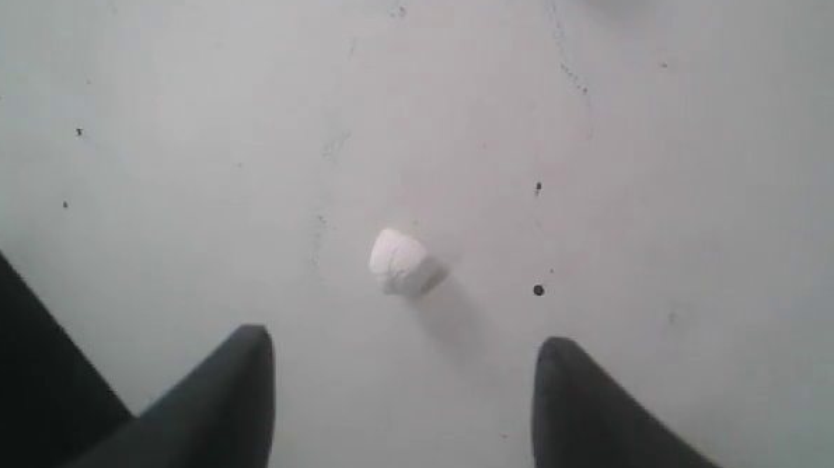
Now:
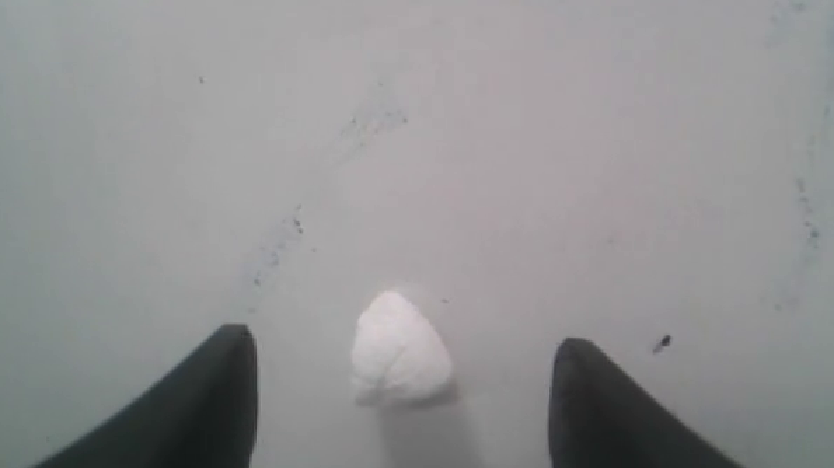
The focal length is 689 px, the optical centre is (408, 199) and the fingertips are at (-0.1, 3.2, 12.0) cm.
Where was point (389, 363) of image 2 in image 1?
[390, 260]
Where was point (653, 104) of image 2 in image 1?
[471, 65]
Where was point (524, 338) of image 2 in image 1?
[463, 219]
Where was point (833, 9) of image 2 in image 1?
out of view
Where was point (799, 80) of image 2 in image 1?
[536, 16]
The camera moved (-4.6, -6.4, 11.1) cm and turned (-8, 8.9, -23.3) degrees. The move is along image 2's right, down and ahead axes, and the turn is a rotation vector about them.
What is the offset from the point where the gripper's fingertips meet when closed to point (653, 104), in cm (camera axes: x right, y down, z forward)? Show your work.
Match in image 1: (471, 65)
Lens distortion: small
Without the rotation = (471, 65) rotated by (8, -8.9, 23.3) degrees = (436, -19)
Disparity in x = 436 − 653 = -217 px
Pixels from centre = 436 − 408 = 28 px
Depth = (focal length × move right − pixels from centre × move ahead) ÷ disparity = (689 × (-4.6) − 28 × 11.1) ÷ (-217) = (-3169.4 − 310.8) ÷ (-217) = -3480.2 ÷ (-217) = 16.0 cm
Right of the camera = (x − centre x) × depth ÷ focal length = (653 − 408) × 16.0 ÷ 689 = 5.7 cm
Down from the camera = (y − centre y) × depth ÷ focal length = (104 − 199) × 16.0 ÷ 689 = -2.2 cm
Offset = (right, down, depth) − fingertips = (5.7, -2.2, 16.0) − (-0.1, 3.2, 12.0) = (5.8, -5.4, 4.0) cm
Would closing now pinch that exact spot? no
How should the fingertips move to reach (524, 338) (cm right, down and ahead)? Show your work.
Match in image 1: (463, 219)
Lens distortion: small
Without the rotation = (463, 219) rotated by (8, -8.9, 23.3) degrees = (366, 124)
Disparity in y = 124 − 338 = -214 px
Pixels from centre = 124 − 199 = -75 px
Depth = (focal length × move down − pixels from centre × move ahead) ÷ disparity = (689 × (-6.4) − (-75) × 11.1) ÷ (-214) = (-4409.6 − (-832.5)) ÷ (-214) = -3577.1 ÷ (-214) = 16.7 cm
Right of the camera = (x − centre x) × depth ÷ focal length = (524 − 408) × 16.7 ÷ 689 = 2.8 cm
Down from the camera = (y − centre y) × depth ÷ focal length = (338 − 199) × 16.7 ÷ 689 = 3.4 cm
Offset = (right, down, depth) − fingertips = (2.8, 3.4, 16.7) − (-0.1, 3.2, 12.0) = (2.9, 0.2, 4.7) cm
Would closing now pinch that exact spot? no
